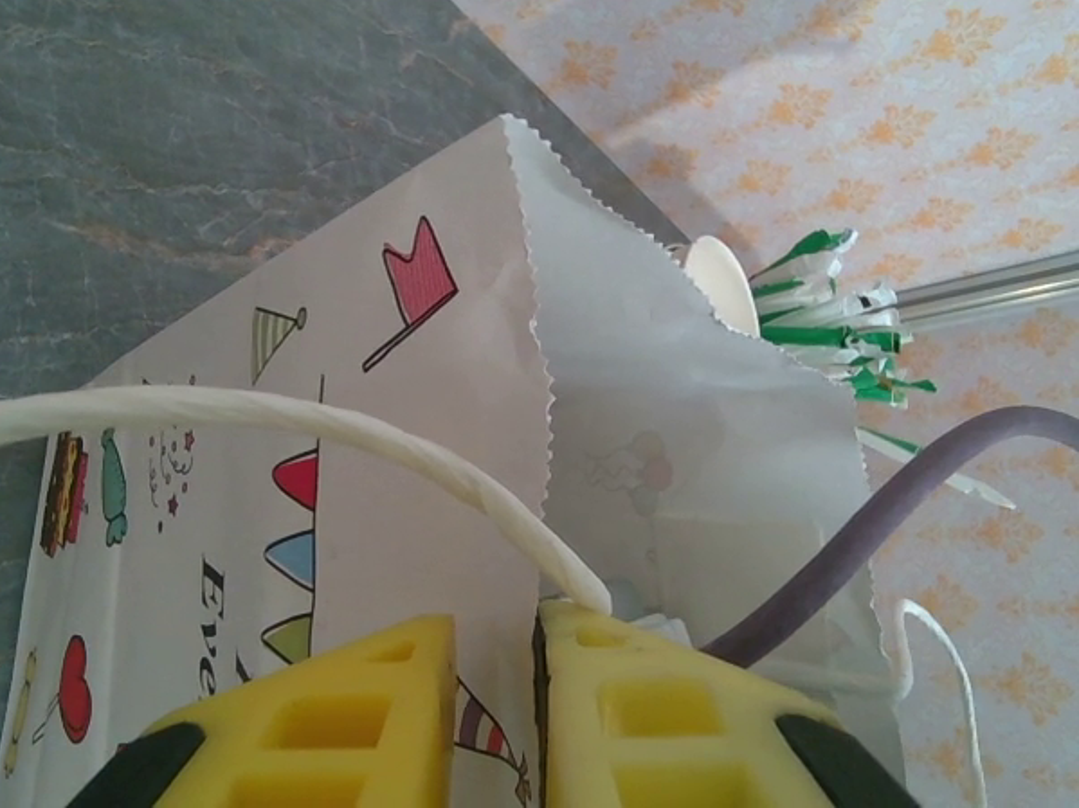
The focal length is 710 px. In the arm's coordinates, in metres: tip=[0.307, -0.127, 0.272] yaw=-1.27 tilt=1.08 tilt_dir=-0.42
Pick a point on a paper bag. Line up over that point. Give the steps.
Paper bag: pixel (204, 556)
Where the gripper would land: (487, 638)
Offset right in the picture ≈ 0.004 m
Offset up in the picture ≈ 0.013 m
Picture right, in the arm's axes = (cos(yaw), sin(yaw)) = (cos(-1.27), sin(-1.27)) = (0.296, -0.955)
Picture up, in the arm's axes = (-sin(yaw), cos(yaw)) = (0.955, 0.296)
Move = offset right · picture right + offset up · picture up = 0.004 · (0.296, -0.955) + 0.013 · (0.955, 0.296) = (0.014, 0.000) m
Target = tip + move = (0.307, -0.127) + (0.014, 0.000) = (0.321, -0.127) m
Distance to move = √(0.014² + 0.000²) = 0.014 m
Lined up before the move (within 0.02 m)? 0.014 < 0.02, so yes
